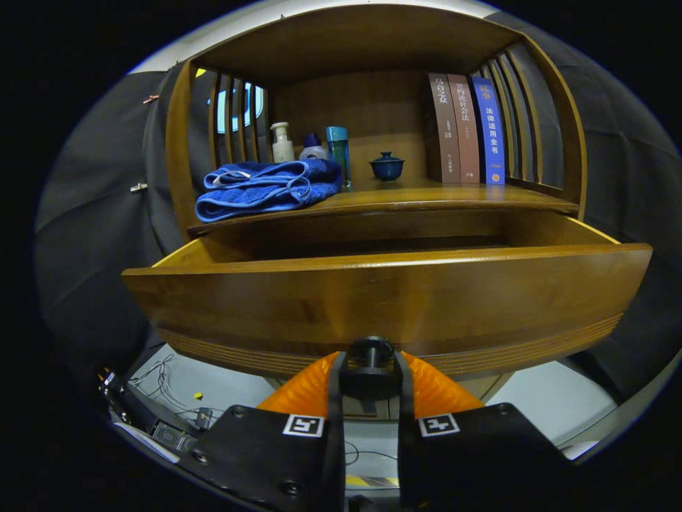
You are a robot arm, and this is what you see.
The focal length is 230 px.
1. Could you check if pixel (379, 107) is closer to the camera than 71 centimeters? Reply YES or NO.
YES
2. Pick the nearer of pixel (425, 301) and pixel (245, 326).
pixel (425, 301)
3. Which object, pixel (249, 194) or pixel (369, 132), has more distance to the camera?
pixel (369, 132)
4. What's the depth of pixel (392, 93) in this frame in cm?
around 42.1 centimeters
